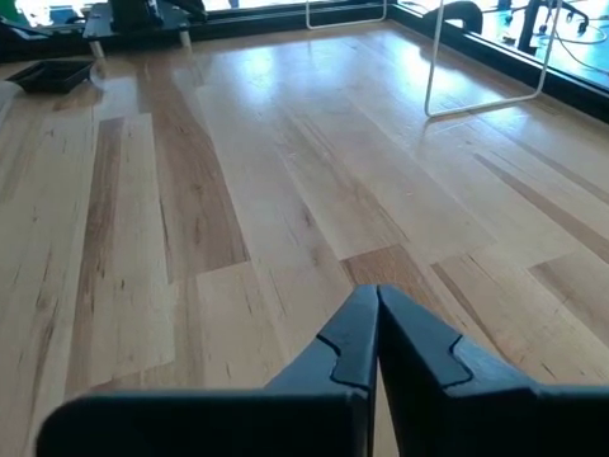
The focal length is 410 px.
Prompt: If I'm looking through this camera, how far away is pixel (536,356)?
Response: It's about 0.171 m away.

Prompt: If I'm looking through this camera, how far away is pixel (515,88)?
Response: It's about 0.403 m away.

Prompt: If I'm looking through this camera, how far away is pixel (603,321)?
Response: It's about 0.181 m away.

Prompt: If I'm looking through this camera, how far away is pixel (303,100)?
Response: It's about 0.401 m away.

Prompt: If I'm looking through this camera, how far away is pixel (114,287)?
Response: It's about 0.222 m away.

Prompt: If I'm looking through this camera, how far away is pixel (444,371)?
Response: It's about 0.061 m away.

